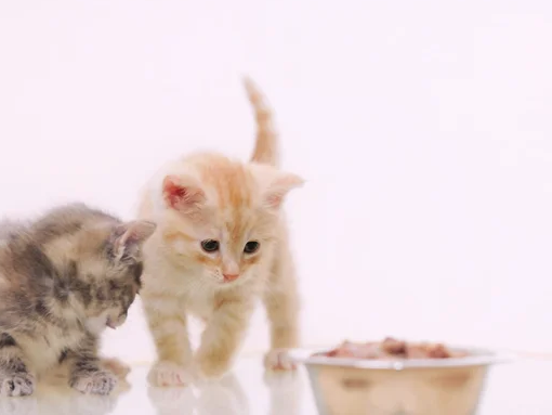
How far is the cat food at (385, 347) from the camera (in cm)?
79.1
